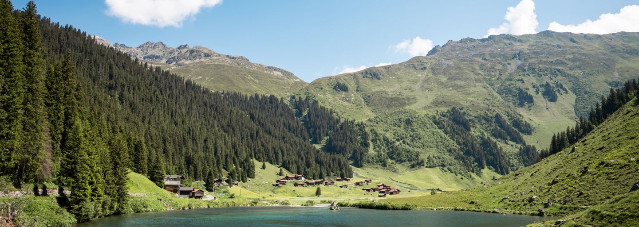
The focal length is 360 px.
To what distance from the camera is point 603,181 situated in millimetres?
65812

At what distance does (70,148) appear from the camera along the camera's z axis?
64938 millimetres

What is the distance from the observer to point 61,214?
56.3 metres

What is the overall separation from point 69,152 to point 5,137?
13342 millimetres

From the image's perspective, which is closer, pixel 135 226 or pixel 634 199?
pixel 634 199

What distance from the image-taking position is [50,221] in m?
52.2

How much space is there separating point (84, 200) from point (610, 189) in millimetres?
89053

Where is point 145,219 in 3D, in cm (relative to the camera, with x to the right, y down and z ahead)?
(-3393, 2071, 7125)

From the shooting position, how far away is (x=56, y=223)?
175 ft

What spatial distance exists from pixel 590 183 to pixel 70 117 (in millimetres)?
104689

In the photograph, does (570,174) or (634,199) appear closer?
(634,199)

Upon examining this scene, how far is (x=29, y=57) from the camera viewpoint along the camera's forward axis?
212 feet

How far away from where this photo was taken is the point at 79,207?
2394 inches

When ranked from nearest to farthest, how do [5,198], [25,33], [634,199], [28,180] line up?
[634,199], [5,198], [28,180], [25,33]

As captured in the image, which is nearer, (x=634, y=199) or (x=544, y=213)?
(x=634, y=199)

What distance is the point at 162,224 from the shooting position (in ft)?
209

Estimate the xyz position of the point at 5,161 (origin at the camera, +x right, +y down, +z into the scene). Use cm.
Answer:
(-4358, 664, 5056)

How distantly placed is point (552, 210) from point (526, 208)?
9.21 metres

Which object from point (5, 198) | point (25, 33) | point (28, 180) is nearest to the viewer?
point (5, 198)

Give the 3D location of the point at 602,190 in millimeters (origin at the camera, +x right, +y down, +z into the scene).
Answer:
(48974, 13367, 63156)

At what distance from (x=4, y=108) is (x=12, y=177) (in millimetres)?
10029

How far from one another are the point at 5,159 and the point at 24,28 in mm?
32109

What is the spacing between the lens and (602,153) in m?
79.0
